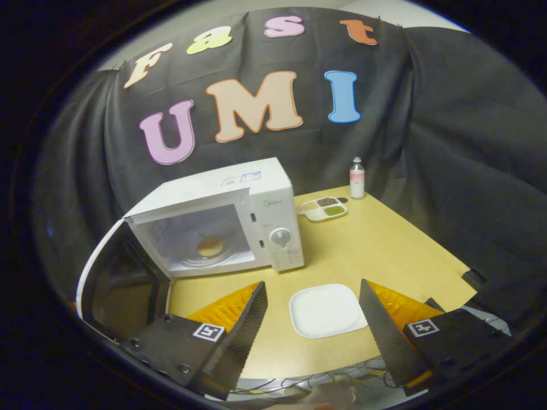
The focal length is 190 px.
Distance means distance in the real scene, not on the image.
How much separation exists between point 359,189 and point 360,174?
69 millimetres

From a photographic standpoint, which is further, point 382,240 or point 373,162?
point 373,162

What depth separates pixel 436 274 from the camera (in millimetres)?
267

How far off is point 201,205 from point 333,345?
0.391 meters

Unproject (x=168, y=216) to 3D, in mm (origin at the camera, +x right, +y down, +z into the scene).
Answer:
(-231, 26, 347)

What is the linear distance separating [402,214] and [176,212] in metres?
1.063

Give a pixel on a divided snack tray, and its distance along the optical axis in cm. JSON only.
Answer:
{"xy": [323, 209], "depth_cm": 64.8}

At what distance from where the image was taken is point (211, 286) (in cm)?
42.0

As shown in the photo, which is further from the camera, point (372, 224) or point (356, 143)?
point (356, 143)

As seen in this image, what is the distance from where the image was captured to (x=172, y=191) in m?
0.432

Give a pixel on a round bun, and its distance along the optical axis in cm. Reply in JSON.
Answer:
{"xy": [210, 246], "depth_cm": 50.0}

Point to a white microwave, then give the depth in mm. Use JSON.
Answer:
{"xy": [241, 202], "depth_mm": 356}

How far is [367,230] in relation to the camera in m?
0.495

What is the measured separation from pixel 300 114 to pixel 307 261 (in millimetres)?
621

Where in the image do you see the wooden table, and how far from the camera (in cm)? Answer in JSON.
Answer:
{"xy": [389, 250], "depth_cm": 39.4}

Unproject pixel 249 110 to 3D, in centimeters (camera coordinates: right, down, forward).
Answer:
(-11.4, -41.8, 62.7)

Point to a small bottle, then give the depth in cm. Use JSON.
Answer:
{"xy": [357, 178], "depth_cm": 63.8}

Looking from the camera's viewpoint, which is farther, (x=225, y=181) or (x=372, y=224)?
(x=372, y=224)

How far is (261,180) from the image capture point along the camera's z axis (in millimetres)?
371

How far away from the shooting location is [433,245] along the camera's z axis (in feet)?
1.136

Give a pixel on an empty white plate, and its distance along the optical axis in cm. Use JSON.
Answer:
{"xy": [326, 310], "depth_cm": 29.5}

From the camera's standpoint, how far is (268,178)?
37.3cm

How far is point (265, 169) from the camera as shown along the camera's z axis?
45.2 centimetres
